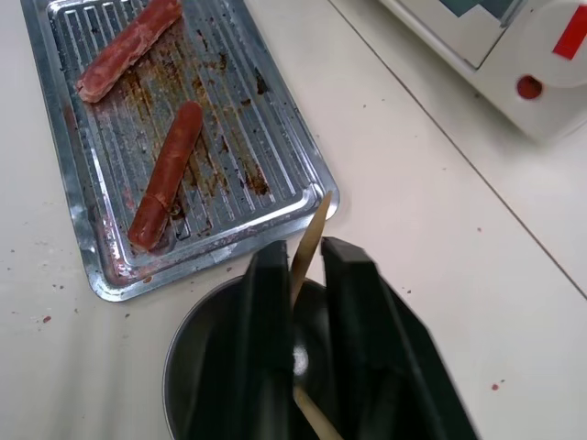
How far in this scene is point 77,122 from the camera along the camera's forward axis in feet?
0.76

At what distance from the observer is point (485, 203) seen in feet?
0.74

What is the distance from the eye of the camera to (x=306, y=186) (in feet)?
0.73

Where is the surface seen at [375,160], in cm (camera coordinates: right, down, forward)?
(5.6, -3.7, 23.5)

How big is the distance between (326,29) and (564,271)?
228mm

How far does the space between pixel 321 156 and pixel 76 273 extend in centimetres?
16.1

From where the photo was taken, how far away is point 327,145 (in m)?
0.24

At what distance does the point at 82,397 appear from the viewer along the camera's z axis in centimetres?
18.6

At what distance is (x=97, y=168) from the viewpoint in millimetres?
224

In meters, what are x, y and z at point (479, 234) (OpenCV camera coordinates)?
(0.116, 0.010, 0.220)

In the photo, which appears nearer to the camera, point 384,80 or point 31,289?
point 31,289

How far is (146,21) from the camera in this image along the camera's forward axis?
24.4 centimetres

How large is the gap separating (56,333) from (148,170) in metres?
0.10

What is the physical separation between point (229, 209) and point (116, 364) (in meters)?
0.10

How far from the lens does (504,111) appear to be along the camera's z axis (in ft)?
0.74

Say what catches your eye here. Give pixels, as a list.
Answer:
- wooden skewer [315,215]
